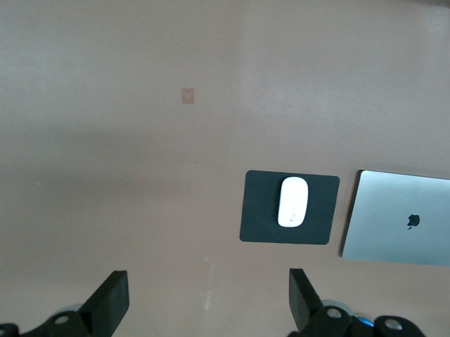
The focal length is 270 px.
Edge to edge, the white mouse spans six centimetres.
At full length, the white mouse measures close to eleven centimetres.
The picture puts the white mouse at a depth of fifty-eight centimetres.
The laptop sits sixty-three centimetres from the camera.
